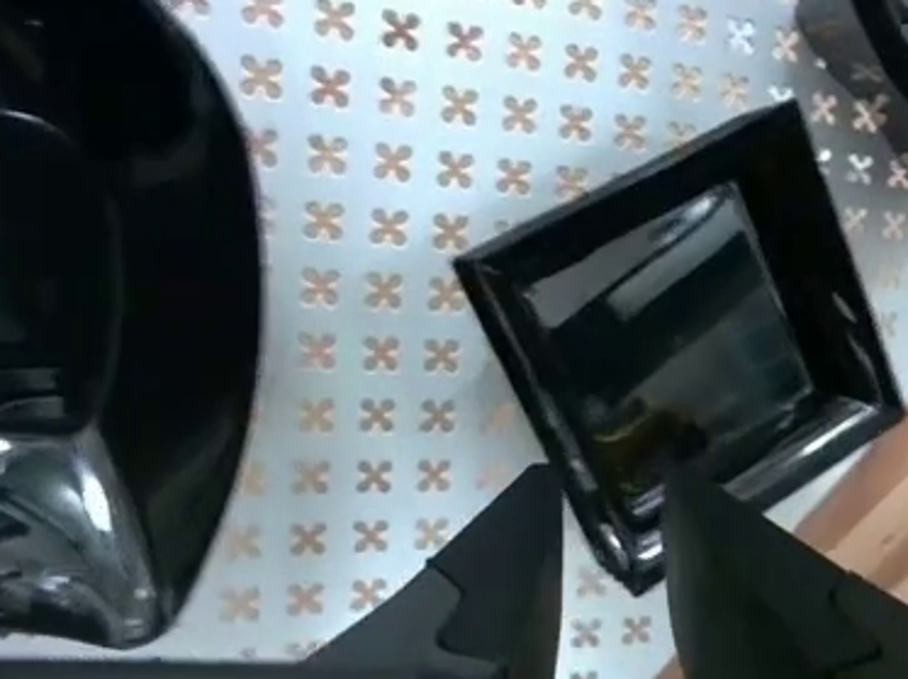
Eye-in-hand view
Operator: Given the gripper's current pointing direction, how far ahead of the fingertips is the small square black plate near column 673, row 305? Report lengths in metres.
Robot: ~0.035 metres
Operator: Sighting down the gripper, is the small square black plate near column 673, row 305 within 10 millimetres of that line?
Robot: No
